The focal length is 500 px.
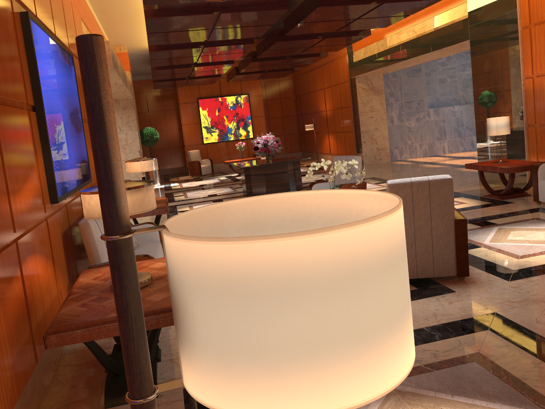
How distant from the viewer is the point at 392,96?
15.6 m

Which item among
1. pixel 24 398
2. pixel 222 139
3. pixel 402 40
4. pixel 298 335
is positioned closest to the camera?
pixel 298 335

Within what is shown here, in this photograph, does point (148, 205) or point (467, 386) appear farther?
point (148, 205)

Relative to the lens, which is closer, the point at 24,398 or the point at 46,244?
the point at 24,398

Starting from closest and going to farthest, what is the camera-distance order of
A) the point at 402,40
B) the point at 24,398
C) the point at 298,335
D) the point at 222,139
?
1. the point at 298,335
2. the point at 24,398
3. the point at 402,40
4. the point at 222,139

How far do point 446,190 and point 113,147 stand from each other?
4022mm

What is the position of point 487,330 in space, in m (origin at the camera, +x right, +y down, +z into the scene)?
(1.46, 0.86, 3.45)

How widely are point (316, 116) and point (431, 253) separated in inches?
606

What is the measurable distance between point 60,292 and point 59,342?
1.24m

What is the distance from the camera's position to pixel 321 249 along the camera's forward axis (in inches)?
19.4

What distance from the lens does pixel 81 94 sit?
6209 mm

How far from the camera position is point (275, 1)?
290 inches

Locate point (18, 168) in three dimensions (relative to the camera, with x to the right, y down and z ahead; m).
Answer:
(-1.59, -0.23, 3.14)

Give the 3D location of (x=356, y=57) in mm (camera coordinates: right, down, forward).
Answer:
(2533, -4410, 14865)

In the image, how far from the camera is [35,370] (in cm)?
314

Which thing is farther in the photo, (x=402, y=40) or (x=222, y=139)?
(x=222, y=139)

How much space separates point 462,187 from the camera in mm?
9349

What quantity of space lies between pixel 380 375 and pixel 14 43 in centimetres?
366

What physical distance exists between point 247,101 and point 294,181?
8560 millimetres

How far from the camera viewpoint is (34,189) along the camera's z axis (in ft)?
11.3

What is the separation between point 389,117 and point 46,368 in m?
13.9

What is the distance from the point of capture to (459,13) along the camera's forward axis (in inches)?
382

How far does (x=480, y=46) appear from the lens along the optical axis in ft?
29.9
